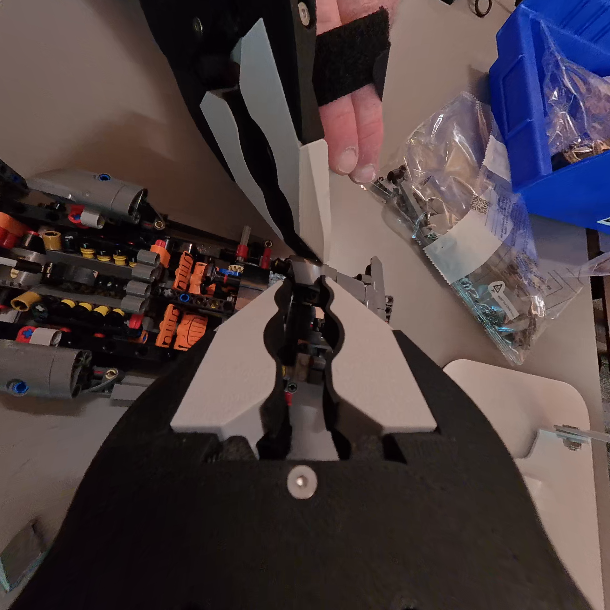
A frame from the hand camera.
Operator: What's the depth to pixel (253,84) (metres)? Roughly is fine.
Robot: 0.10 m
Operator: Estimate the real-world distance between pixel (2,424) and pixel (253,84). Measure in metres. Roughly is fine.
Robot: 0.22 m
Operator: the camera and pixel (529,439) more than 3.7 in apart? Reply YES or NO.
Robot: YES
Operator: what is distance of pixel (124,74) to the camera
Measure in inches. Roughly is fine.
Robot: 8 in
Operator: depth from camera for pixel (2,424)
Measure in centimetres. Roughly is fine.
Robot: 14 cm
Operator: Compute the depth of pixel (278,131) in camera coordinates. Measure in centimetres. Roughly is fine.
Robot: 11 cm
